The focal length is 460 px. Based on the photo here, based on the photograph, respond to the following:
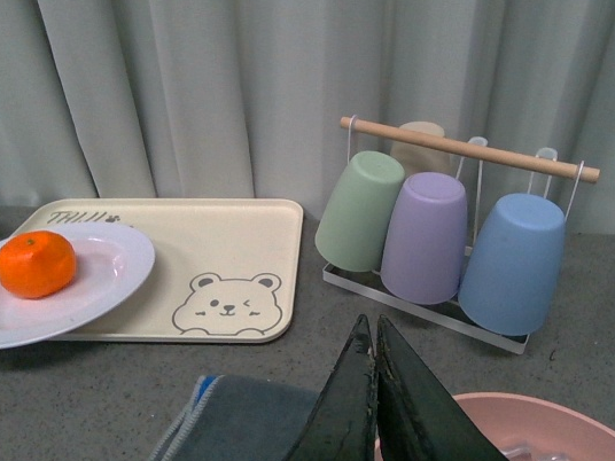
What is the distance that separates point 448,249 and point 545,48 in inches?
11.84

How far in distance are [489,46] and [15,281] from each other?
23.29 inches

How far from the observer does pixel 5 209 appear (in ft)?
2.291

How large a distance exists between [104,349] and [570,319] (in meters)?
0.479

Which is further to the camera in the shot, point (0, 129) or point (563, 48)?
point (0, 129)

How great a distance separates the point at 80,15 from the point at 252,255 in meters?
0.332

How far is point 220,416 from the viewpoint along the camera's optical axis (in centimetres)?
36.7

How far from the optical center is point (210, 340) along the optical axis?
448mm

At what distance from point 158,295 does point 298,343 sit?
17.4 centimetres

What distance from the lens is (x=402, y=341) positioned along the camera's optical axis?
0.090 meters

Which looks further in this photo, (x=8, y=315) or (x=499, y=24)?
(x=499, y=24)

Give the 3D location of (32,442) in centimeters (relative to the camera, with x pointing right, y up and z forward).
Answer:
(-22.0, -17.0, 37.3)

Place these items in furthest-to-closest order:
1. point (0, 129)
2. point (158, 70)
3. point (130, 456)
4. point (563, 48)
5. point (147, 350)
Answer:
point (0, 129) > point (158, 70) > point (563, 48) > point (147, 350) > point (130, 456)

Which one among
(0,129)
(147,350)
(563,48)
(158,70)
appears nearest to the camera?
(147,350)

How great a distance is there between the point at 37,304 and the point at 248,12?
15.90 inches

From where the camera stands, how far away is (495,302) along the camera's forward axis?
1.229 feet

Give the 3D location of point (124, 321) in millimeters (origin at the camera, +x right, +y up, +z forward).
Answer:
(-191, -95, 482)

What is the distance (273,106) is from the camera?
0.587 metres

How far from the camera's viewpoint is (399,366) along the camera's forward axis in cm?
8.1

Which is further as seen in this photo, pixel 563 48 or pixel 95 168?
pixel 95 168

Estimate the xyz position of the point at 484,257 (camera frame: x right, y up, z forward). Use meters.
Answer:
(0.147, -0.022, 0.373)

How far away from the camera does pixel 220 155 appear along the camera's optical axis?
0.622 m

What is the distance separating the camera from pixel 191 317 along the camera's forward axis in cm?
48.7
